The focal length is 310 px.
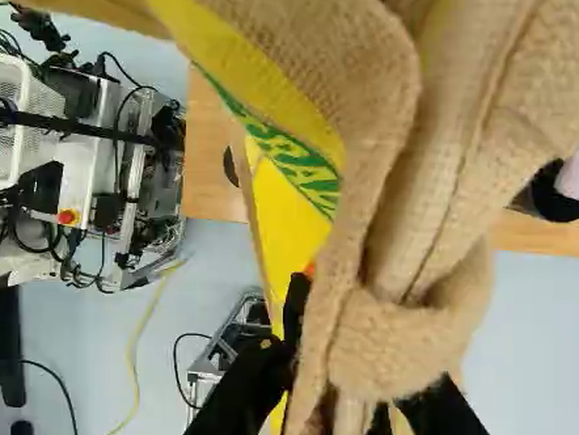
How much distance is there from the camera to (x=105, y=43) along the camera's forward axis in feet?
4.06

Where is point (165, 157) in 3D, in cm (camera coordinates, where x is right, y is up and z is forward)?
(-36.6, 18.2, 101.0)

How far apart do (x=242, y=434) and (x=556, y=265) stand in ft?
4.80

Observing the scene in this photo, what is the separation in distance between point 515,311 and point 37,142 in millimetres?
1533

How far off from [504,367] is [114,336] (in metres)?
1.58

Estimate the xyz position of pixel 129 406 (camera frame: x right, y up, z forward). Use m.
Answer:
(-0.648, -0.777, 1.409)

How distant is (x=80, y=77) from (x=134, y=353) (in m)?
1.07

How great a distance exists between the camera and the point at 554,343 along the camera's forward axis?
114.7 centimetres

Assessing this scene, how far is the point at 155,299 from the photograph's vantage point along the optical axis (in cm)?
132.7

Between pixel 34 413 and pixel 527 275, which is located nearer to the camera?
pixel 527 275

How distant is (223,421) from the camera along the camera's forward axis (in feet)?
0.34

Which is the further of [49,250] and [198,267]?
[198,267]

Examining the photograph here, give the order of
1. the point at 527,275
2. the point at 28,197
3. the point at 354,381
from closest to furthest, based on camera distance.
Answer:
1. the point at 354,381
2. the point at 28,197
3. the point at 527,275

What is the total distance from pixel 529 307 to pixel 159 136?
145.0 cm

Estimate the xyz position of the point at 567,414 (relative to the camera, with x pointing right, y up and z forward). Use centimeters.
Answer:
(117.8, -84.4, 118.0)

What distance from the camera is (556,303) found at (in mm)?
1124

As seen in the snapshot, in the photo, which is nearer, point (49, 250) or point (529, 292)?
point (49, 250)

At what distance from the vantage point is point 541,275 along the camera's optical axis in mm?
1117

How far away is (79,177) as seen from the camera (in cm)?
77.9

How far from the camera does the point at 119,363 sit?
54.55 inches

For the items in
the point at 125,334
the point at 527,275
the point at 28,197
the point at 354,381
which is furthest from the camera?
the point at 125,334

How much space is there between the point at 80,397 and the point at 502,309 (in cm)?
175.8

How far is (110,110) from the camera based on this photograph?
2.508ft
